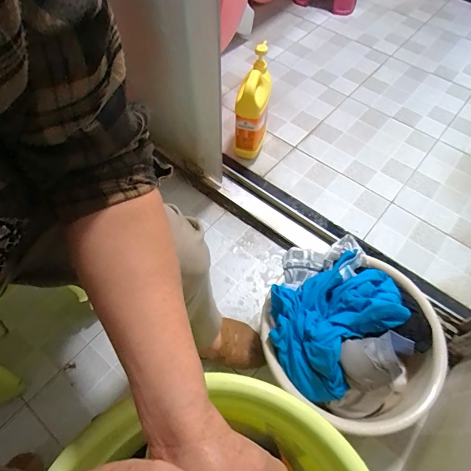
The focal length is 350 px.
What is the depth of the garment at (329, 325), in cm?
60.4
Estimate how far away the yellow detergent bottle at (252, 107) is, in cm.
89.8
